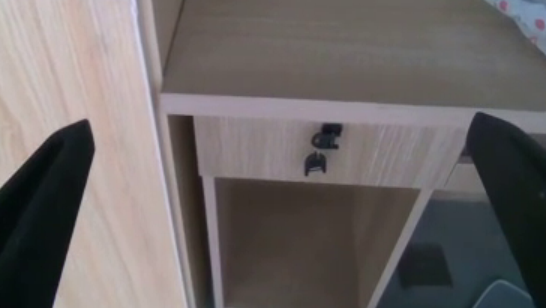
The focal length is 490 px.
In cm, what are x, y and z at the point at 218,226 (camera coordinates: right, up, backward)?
(-8.2, -11.0, -72.9)

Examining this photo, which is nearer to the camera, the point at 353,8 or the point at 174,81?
the point at 174,81

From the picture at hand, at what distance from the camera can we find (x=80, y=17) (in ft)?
1.342

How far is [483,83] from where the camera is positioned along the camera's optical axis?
1.698 feet

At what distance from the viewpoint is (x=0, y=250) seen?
0.086m

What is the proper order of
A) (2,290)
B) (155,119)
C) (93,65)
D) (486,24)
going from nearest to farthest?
(2,290) < (93,65) < (155,119) < (486,24)

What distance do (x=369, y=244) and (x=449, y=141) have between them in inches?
16.20

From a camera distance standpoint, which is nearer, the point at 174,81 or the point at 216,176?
the point at 174,81

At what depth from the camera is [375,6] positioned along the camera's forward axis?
594 mm

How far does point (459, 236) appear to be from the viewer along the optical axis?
1.213m

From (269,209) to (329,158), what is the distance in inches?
21.52

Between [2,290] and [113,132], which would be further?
[113,132]

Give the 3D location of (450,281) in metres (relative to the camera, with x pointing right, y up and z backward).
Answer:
(0.403, -0.292, -1.141)

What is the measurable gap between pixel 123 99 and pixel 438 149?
34.5 cm

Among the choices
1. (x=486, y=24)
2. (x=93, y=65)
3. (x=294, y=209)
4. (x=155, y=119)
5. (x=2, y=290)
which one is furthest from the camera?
(x=294, y=209)

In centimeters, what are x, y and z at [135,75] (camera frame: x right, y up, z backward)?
(-13.1, 7.4, -45.9)

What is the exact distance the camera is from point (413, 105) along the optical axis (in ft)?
1.604

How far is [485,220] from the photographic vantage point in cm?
124.7

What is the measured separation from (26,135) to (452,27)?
49.8cm

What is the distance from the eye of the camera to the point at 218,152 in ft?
1.841

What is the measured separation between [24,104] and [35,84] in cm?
3.3

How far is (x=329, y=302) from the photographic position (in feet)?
3.198

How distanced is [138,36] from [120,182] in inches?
8.69
